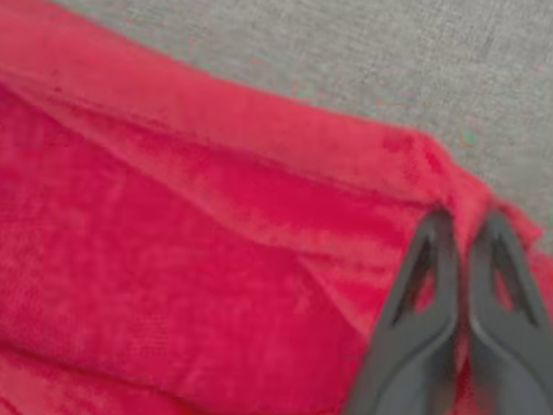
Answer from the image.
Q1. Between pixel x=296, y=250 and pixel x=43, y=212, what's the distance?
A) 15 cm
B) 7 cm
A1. B

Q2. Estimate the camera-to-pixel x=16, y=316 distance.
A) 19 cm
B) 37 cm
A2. A

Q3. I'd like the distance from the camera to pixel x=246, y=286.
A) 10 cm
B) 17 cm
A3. B

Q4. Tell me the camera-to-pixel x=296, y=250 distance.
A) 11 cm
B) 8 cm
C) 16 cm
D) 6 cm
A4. C

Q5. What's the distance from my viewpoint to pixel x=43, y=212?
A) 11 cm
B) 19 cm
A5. B

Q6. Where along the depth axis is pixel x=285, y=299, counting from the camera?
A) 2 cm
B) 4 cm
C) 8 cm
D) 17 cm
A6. D

